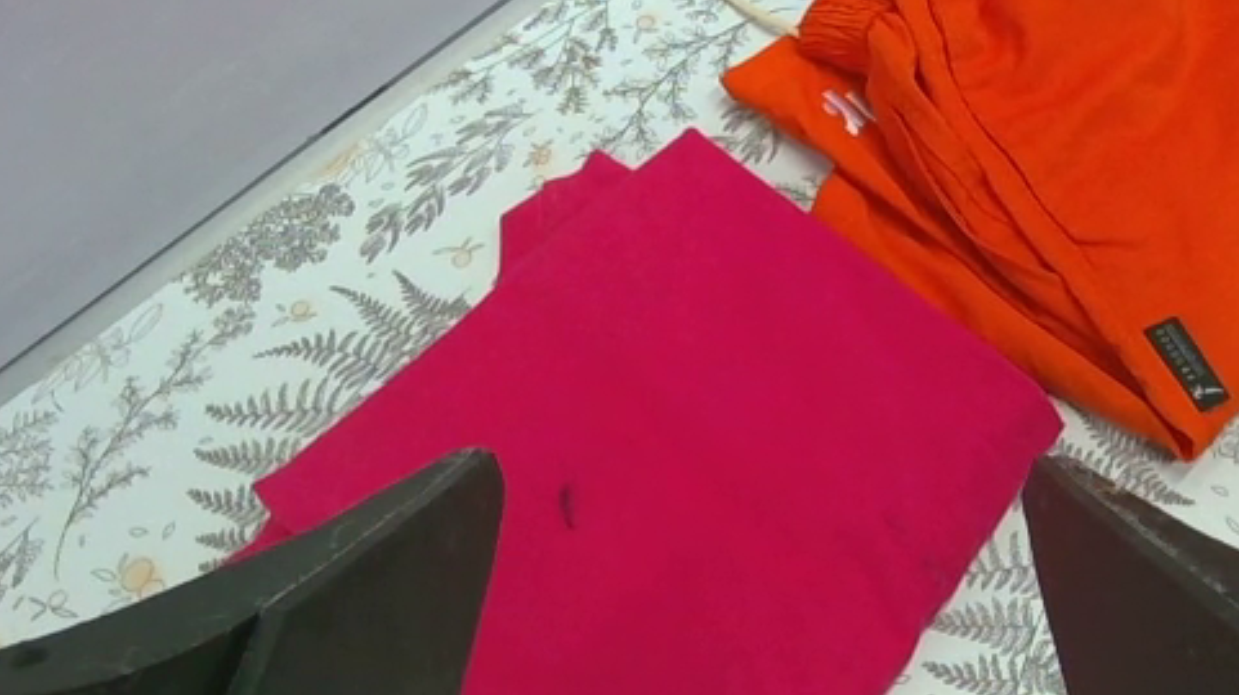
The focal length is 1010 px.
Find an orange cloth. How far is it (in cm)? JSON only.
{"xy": [1132, 106], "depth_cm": 43.5}
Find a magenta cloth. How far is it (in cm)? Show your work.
Pixel: (758, 454)
Opposite edges: (433, 345), (884, 687)
Apparent size = sqrt((884 - 433)^2 + (687 - 345)^2) = 566 px
Physical size ≈ 21.9 cm
Distance from the camera = focal length * physical size / apparent size = 1010 * 21.9 / 566 = 39.1 cm
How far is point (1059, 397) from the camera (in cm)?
41.5
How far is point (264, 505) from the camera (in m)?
0.402
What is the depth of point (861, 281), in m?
0.417
